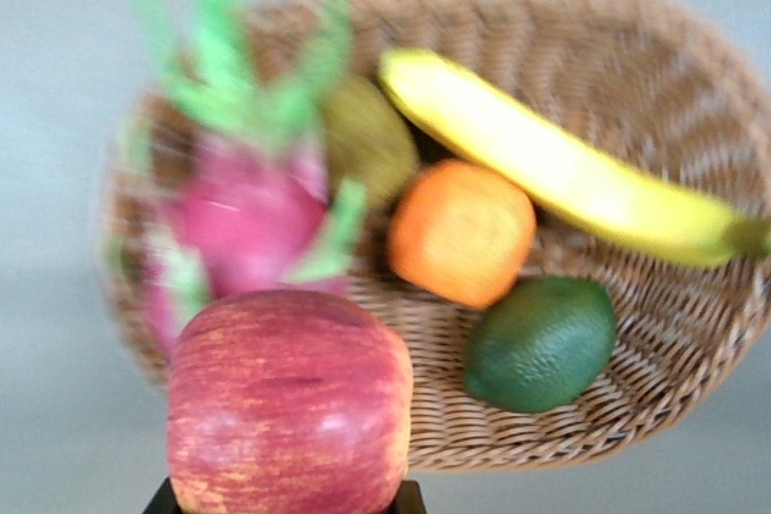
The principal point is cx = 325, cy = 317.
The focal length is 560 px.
Provide the 3D position vector of the apple in the camera's frame, axes x right, y up, z forward, in meters.
(-0.008, -0.015, 0.127)
What would the coordinates of the banana be in the camera's reference frame (x right, y up, z forward), in meters?
(0.155, 0.050, 0.268)
